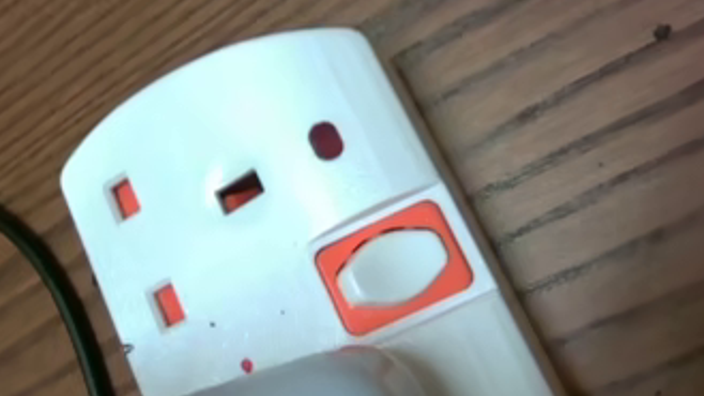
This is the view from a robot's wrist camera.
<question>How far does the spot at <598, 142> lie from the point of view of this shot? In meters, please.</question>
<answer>0.127 metres.</answer>
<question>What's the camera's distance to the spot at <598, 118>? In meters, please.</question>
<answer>0.127 metres.</answer>
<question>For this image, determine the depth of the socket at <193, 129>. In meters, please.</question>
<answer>0.122 metres.</answer>
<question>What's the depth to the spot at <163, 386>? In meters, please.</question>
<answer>0.120 metres.</answer>
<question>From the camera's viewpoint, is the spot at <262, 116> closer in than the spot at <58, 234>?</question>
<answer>Yes.</answer>
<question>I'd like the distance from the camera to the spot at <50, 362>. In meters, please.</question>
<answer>0.160 metres.</answer>
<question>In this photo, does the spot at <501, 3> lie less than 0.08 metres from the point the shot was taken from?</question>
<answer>No.</answer>
